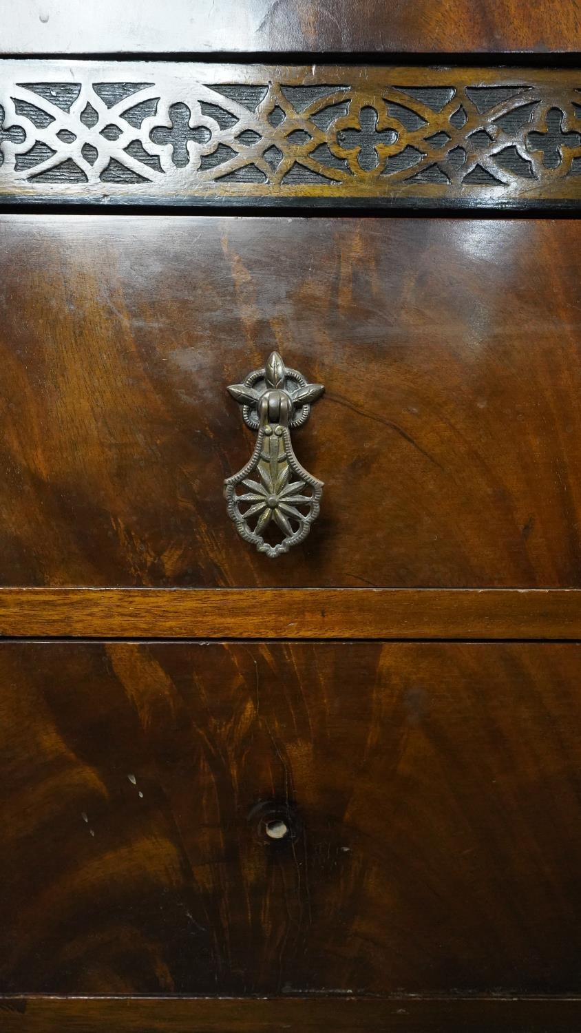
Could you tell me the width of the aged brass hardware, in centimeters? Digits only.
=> 3.8
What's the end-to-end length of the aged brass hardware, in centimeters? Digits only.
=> 8.5
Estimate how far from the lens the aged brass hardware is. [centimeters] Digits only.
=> 40.5
